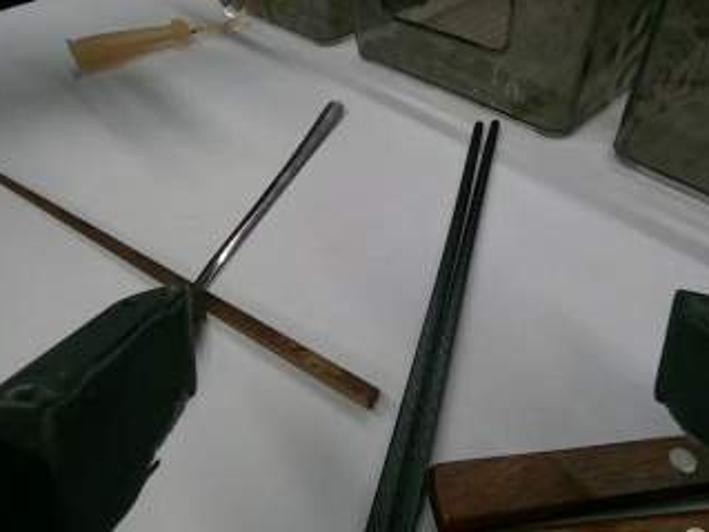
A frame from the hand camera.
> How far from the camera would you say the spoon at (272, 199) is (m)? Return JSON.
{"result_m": 0.218}
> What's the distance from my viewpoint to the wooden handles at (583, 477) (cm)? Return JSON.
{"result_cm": 11.4}
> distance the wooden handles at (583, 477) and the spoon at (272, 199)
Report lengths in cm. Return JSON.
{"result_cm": 16.1}
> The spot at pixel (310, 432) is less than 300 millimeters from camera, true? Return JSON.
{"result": true}
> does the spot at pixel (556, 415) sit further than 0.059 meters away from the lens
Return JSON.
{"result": true}
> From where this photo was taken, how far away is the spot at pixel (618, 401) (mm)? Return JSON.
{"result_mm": 134}
